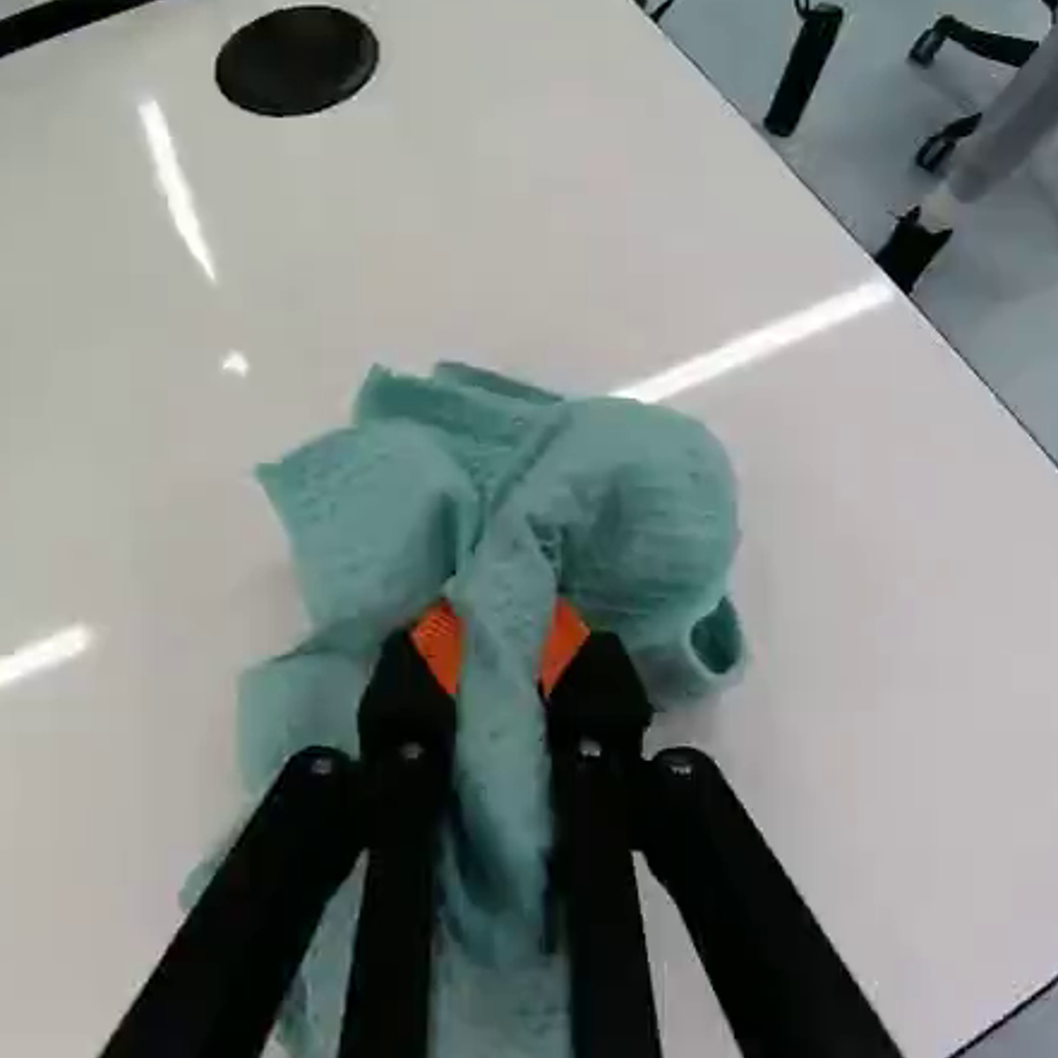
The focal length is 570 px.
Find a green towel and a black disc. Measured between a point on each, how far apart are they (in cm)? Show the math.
Green towel: pixel (500, 495), depth ~ 15.1 cm
Black disc: pixel (301, 58), depth ~ 31.3 cm
Gap in the image plane ~ 27.1 cm
Depth gap = 31.3 - 15.1 = 16.2 cm
Total distance = sqrt(gap in the image plane**2 + depth gap**2) = sqrt(27.1**2 + 16.2**2) = 31.6 cm
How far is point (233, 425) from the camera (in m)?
0.24
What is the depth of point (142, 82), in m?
0.31
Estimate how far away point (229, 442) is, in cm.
23.6
